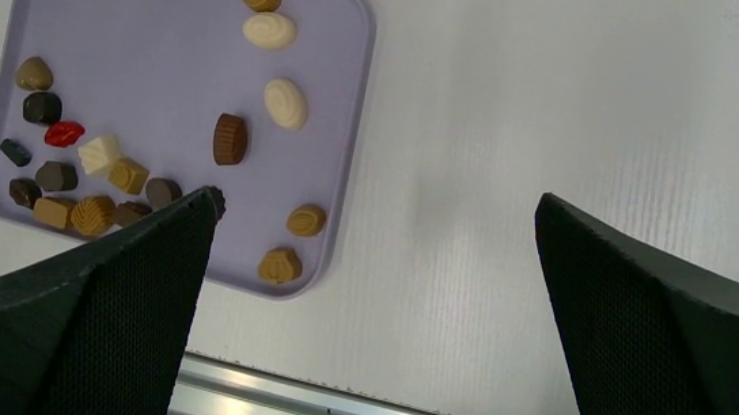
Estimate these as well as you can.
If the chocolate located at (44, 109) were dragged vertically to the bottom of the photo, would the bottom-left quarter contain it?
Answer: yes
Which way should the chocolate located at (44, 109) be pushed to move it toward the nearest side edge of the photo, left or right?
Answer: left
